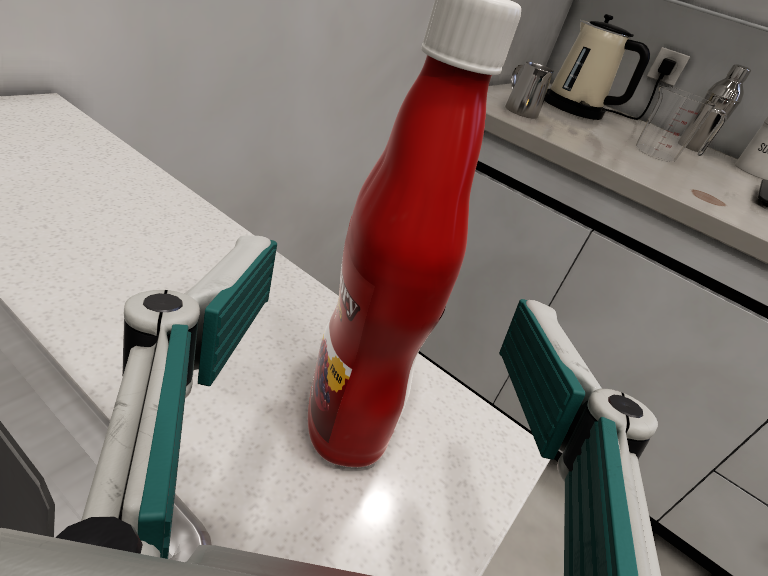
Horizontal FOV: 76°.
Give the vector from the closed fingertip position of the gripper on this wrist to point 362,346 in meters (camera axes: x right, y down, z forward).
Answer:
(-0.012, 0.016, 0.050)

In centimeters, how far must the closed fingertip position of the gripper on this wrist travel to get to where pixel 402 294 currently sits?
2.6

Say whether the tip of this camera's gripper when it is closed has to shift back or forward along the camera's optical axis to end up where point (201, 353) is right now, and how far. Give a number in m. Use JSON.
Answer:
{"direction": "back", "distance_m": 0.042}

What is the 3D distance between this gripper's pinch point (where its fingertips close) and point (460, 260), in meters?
0.045

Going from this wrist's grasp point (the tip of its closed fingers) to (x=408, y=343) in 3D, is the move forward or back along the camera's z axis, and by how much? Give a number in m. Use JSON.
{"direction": "forward", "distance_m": 0.046}

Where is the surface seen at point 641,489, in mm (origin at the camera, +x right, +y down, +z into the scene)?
(58, 45, 111)

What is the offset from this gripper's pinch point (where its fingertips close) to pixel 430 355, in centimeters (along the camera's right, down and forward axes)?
(14.3, 20.2, 138.3)

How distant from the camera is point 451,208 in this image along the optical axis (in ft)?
0.613

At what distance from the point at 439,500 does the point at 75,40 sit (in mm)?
598

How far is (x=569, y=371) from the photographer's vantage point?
140 millimetres

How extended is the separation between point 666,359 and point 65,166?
118.0cm

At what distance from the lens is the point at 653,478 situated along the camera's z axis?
124.5 cm

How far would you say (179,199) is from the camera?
442 mm

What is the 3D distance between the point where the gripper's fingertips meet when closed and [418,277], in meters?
0.027

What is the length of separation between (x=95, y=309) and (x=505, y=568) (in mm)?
1203

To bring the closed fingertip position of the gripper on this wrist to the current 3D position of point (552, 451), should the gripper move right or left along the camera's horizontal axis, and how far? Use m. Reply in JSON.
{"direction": "right", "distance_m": 0.045}

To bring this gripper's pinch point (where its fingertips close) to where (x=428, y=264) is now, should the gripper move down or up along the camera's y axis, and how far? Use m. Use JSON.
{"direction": "up", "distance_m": 0.019}

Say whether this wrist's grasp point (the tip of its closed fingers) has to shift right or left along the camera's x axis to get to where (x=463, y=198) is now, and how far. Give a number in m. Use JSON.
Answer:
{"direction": "right", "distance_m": 0.028}

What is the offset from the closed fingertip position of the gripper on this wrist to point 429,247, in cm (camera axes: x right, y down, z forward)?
(1.4, -2.5, 1.6)

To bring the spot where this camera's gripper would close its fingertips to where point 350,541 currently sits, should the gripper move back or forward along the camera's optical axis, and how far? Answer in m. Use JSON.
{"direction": "forward", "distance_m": 0.067}
